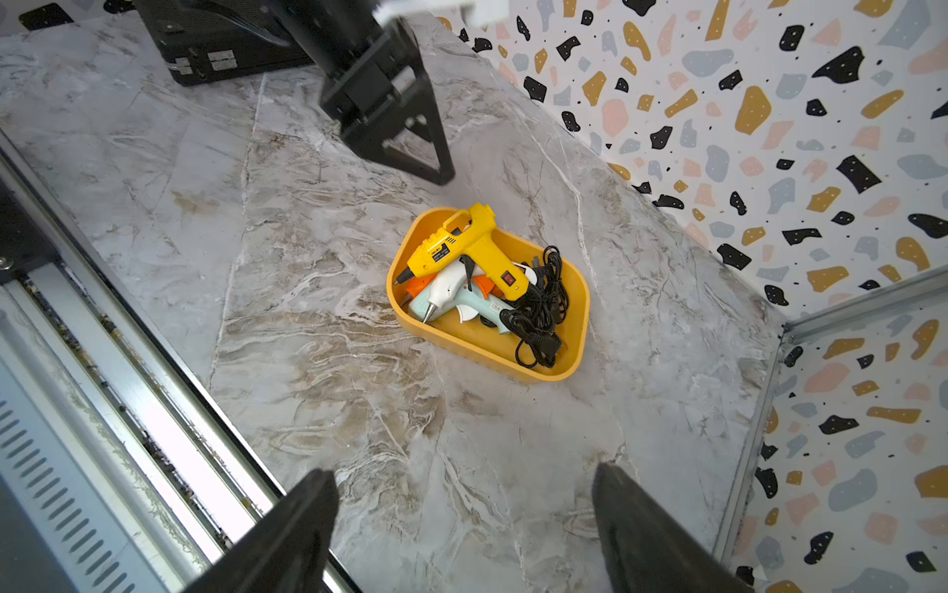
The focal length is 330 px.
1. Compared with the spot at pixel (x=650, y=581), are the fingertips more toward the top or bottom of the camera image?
top
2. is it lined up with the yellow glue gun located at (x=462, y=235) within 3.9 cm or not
yes
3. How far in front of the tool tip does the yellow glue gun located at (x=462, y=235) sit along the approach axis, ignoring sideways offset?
~285 mm
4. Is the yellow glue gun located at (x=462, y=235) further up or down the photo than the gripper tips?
up
